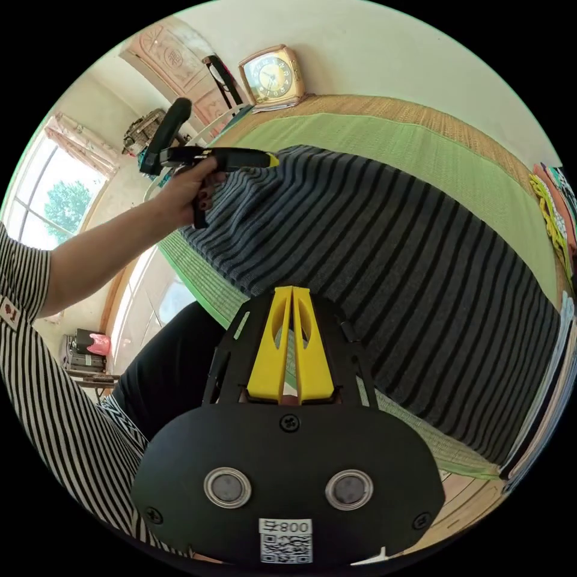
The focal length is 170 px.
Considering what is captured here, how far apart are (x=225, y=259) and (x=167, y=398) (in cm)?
20.2

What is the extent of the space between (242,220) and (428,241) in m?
0.249

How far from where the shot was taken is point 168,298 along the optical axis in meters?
0.929

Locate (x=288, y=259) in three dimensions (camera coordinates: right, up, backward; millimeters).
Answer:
(-3, 39, -193)

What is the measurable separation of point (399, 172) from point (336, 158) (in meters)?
0.086

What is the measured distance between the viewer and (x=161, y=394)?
0.153 m

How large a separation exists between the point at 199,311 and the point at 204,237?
0.121m

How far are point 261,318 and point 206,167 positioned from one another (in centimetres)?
18.5

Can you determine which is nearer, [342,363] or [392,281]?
[342,363]

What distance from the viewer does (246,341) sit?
7.8cm

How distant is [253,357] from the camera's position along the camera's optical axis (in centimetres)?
7.1

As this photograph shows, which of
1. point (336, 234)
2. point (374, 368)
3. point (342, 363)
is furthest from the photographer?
point (336, 234)

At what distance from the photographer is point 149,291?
1.074 metres

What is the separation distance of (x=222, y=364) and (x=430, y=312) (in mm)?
171

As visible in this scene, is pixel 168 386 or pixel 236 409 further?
pixel 168 386

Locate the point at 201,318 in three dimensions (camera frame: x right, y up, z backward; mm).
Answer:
(-124, -34, -213)

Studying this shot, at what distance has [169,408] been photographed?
14.8 cm

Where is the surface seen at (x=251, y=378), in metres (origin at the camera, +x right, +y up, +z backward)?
(-0.016, -0.035, -0.063)

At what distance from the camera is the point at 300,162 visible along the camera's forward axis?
0.207m

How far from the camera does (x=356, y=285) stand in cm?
15.9

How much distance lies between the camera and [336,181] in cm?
19.6

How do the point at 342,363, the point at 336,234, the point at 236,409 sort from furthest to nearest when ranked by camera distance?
1. the point at 336,234
2. the point at 342,363
3. the point at 236,409

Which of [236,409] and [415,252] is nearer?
[236,409]
